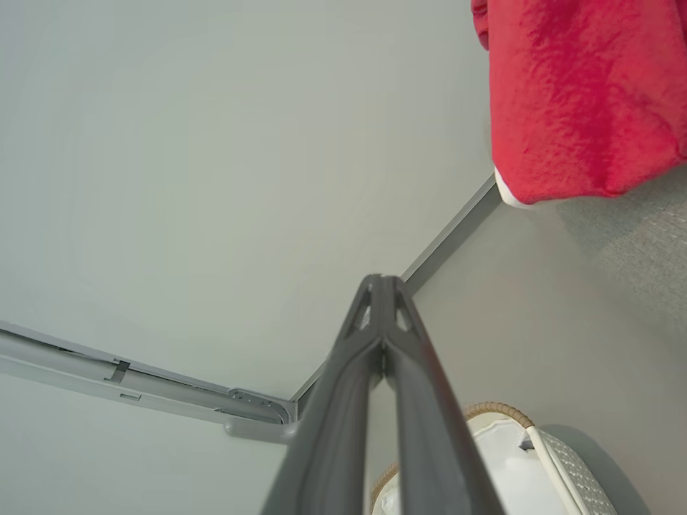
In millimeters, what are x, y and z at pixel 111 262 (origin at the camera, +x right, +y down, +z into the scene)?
(-432, 10, 680)

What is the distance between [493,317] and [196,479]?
0.634m

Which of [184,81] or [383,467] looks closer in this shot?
[184,81]

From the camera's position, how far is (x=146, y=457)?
65.5 cm

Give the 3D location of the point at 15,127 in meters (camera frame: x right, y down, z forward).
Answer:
(-0.488, -0.193, 0.534)

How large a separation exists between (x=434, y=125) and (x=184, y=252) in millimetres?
519

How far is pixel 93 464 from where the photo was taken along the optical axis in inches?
23.69

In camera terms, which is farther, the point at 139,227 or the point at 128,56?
the point at 139,227

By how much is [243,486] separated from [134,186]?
60.8cm

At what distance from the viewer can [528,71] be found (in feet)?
0.561

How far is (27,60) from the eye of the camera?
49.1 cm

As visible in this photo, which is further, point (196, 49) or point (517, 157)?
point (196, 49)

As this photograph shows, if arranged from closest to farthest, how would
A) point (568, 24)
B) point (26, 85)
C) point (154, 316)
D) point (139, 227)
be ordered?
point (568, 24) < point (26, 85) < point (139, 227) < point (154, 316)

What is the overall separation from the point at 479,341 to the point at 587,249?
0.425m

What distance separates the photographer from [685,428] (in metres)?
0.339

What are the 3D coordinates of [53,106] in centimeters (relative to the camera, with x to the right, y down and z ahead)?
(-42.6, -22.1, 52.7)

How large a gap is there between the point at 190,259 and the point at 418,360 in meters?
0.699

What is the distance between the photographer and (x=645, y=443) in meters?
0.364

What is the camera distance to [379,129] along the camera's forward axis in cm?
60.5

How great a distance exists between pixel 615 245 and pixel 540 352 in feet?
1.233

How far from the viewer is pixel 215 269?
718 millimetres

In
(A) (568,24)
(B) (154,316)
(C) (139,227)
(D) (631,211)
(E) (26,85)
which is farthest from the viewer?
(B) (154,316)

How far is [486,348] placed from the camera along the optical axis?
0.602m
